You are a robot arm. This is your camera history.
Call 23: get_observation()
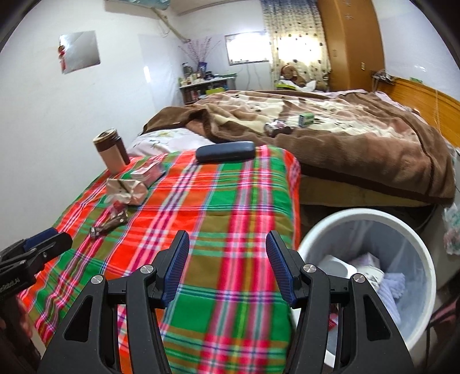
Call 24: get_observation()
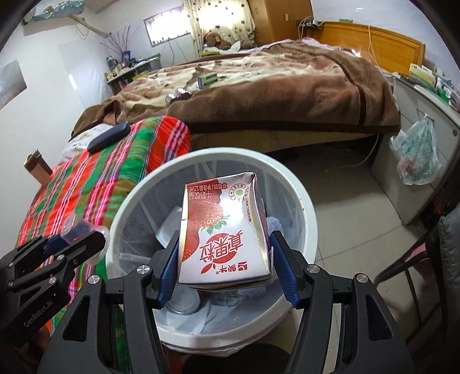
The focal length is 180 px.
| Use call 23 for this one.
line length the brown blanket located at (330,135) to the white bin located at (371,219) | 43.0 cm |
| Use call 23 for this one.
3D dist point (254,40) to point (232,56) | 41.6 cm |
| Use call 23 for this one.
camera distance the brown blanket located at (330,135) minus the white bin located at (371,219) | 32.3 cm |
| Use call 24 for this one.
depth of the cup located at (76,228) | 12.1 cm |
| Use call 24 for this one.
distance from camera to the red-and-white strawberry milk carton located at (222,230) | 9.9 cm |
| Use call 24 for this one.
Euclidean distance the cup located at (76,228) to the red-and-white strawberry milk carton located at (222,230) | 14.3 cm |
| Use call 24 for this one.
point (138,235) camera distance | 22.5 cm |
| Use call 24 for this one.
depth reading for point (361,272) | 46.6 cm |
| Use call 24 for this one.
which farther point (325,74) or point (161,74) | point (161,74) |
